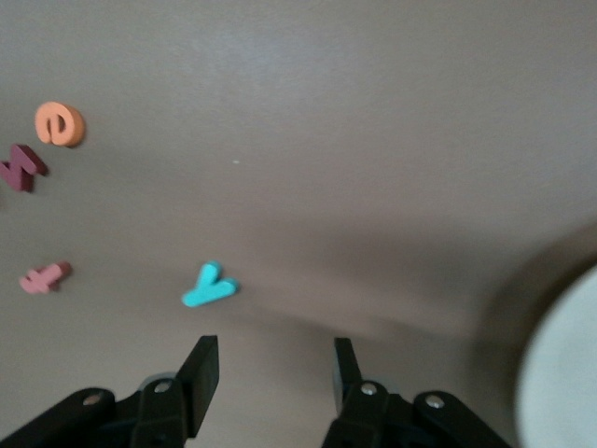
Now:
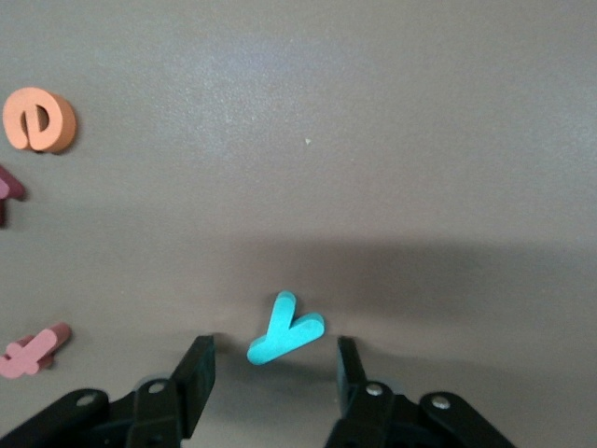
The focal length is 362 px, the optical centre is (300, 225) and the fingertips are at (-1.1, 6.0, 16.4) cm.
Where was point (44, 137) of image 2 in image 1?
[61, 137]
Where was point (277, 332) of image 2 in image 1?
[203, 287]
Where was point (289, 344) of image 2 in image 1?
[211, 296]
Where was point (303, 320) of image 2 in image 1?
[222, 282]
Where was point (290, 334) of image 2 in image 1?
[212, 290]
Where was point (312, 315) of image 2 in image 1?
[229, 280]
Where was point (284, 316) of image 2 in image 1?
[209, 278]
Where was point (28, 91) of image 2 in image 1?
[52, 105]
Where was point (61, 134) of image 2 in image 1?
[73, 136]
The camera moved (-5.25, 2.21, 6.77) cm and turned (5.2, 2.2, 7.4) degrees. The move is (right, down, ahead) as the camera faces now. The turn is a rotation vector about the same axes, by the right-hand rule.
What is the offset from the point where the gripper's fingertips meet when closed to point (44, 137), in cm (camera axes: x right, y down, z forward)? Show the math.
Same point in image 1: (61, 137)
Lens distortion: small
Without the rotation = (61, 137) rotated by (-5.2, -2.2, -7.4) degrees = (37, 202)
Shift in y = 202 - 137 = 65 px
Pixels from centre = 202 - 225 = -23 px
Depth = (focal length * move down - pixels from centre * move ahead) / shift = (362 * 2.21 - (-23) * 6.77) / 65 = (800.02 - (-155.71)) / 65 = 955.73 / 65 = 14.7 cm
Right of the camera: about -10.6 cm
Down from the camera: about -3.6 cm
Offset = (right, down, depth) - fingertips = (-10.6, -3.6, 14.7) - (-1.1, 6.0, 16.4) = (-9.5, -9.6, -1.7) cm
Would the fingertips close on that exact spot? no
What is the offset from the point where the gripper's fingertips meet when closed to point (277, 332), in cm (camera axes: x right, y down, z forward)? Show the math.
Same point in image 1: (203, 287)
Lens distortion: small
Without the rotation = (203, 287) rotated by (-5.2, -2.2, -7.4) degrees = (197, 336)
Shift in x = 197 - 277 = -80 px
Pixels from centre = 197 - 300 = -103 px
Depth = (focal length * move right - pixels from centre * move ahead) / shift = (362 * (-5.25) - (-103) * 6.77) / (-80) = (-1900.5 - (-697.31)) / (-80) = -1203.19 / (-80) = 15.0 cm
Right of the camera = (x - centre x) * depth / focal length = (277 - 300) * 15.0 / 362 = -1.0 cm
Down from the camera = (y - centre y) * depth / focal length = (332 - 225) * 15.0 / 362 = 4.4 cm
Offset = (right, down, depth) - fingertips = (-1.0, 4.4, 15.0) - (-1.1, 6.0, 16.4) = (0.1, -1.6, -1.4) cm
Would the fingertips close on that exact spot? maybe
